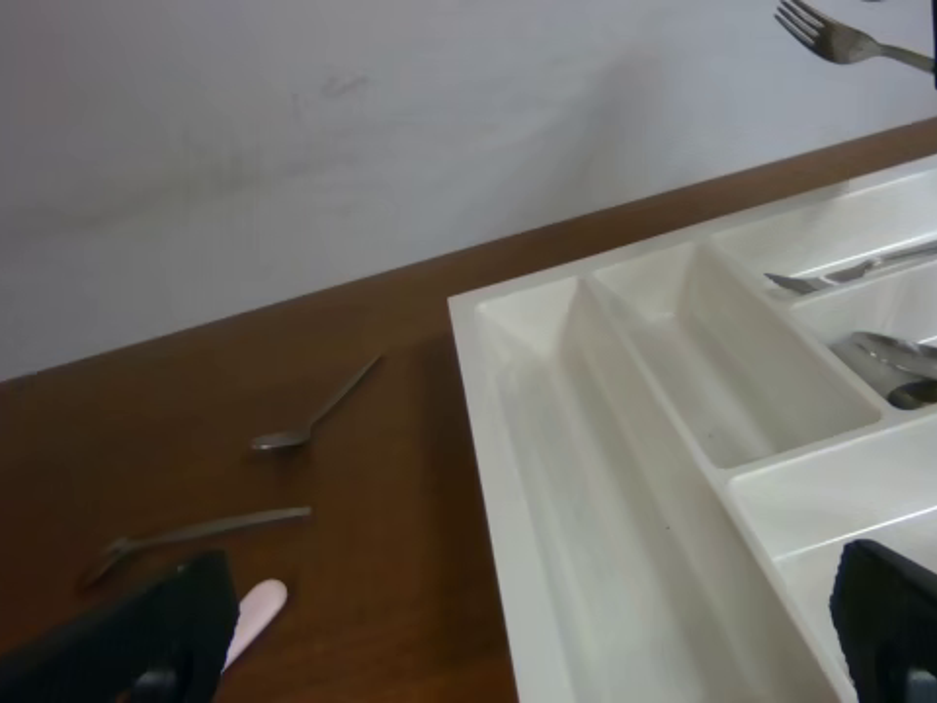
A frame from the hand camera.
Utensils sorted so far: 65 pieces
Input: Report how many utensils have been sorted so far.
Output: So far, 65 utensils have been sorted.
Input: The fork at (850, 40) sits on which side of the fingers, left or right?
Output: right
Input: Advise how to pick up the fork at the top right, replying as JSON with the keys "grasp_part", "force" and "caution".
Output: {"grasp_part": "handle", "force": "gentle but firm", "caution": "keep the tines pointed away from people"}
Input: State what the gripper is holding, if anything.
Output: The gripper's dark fingers are spread apart and don't appear to be holding anything.
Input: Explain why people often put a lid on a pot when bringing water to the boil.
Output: A lid traps heat and steam, so the water boils sooner and uses less energy.
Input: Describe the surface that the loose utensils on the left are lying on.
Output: They are lying on a dark brown surface next to a pale wall.
